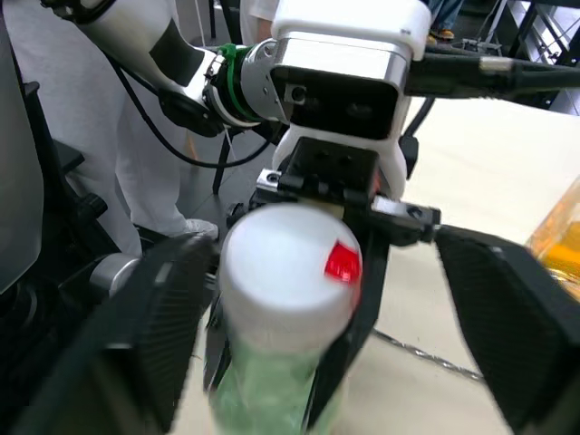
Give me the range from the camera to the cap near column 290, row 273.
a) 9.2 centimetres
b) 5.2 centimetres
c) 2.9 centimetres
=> a
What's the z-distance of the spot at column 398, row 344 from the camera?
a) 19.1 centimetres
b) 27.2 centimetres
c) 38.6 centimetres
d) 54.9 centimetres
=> b
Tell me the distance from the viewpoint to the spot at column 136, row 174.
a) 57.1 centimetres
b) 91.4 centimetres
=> b
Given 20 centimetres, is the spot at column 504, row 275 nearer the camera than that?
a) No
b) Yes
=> b
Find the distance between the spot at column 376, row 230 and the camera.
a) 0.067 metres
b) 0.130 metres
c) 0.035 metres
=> b
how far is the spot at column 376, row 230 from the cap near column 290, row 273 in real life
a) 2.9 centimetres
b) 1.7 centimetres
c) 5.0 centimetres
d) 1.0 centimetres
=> c
